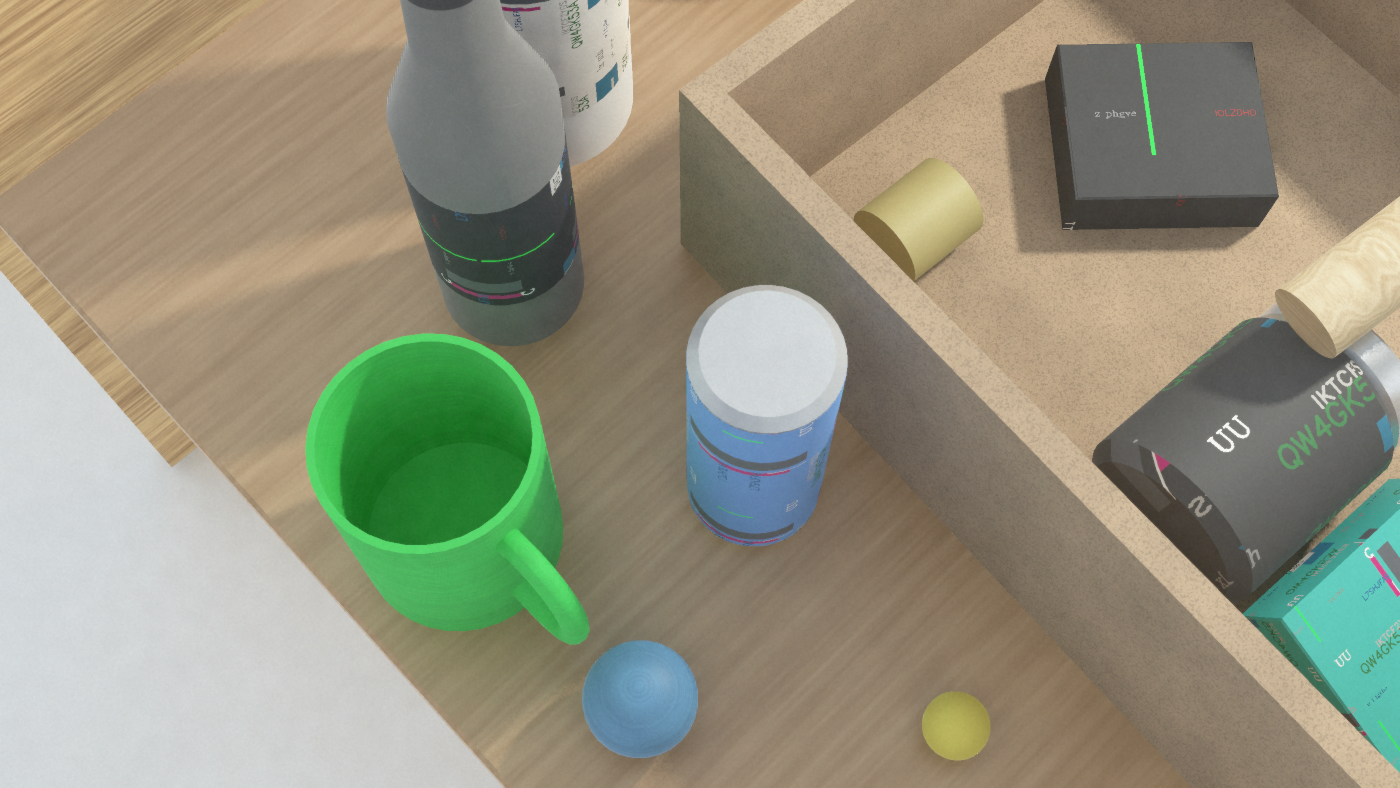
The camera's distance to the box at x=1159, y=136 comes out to 68.7 centimeters.
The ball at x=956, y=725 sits 60.1 centimeters from the camera.
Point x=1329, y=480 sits 59.1 centimeters from the camera.
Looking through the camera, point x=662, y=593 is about 64.4 centimeters away.
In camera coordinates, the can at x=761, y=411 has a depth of 52.9 centimeters.
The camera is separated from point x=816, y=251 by 58.2 centimeters.
